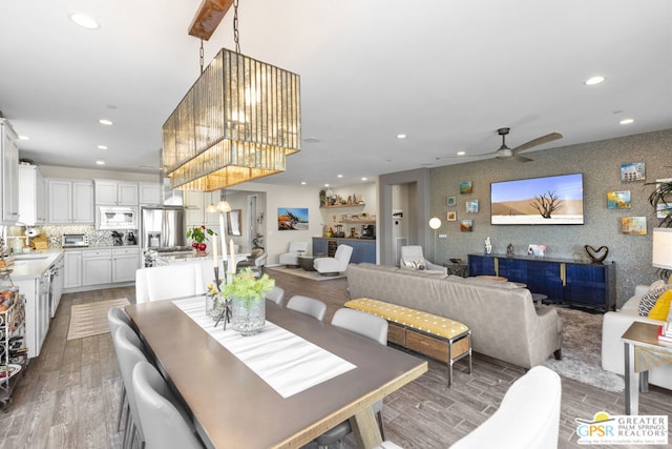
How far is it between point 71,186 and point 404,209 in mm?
7785

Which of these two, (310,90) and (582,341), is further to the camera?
(582,341)

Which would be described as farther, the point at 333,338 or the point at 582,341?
the point at 582,341

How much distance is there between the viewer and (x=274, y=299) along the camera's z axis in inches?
110

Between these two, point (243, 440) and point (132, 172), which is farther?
point (132, 172)

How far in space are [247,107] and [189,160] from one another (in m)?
0.70

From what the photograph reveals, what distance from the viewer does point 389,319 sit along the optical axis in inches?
123

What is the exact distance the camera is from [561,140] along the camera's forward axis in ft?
16.3

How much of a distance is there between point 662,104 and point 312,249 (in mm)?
8602

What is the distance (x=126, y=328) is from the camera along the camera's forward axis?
5.74ft

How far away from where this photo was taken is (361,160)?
249 inches

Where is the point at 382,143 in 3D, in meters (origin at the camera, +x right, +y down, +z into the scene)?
(0.76, -1.31, 5.04)

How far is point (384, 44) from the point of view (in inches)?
88.4

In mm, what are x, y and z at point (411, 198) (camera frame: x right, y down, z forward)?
(2118, -741, 8797)

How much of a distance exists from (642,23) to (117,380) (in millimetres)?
4887

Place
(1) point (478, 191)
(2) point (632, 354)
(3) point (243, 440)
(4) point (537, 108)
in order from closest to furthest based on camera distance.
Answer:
(3) point (243, 440) → (2) point (632, 354) → (4) point (537, 108) → (1) point (478, 191)

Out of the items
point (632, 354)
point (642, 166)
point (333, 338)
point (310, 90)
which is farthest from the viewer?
point (642, 166)

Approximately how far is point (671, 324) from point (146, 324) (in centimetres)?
349

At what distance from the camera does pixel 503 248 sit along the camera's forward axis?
6254 millimetres

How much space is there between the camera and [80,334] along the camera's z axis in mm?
3979

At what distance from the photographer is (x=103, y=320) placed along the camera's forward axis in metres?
4.59

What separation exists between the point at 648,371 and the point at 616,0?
9.07ft

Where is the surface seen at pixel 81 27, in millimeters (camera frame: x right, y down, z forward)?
(-1668, -1287, 2043)
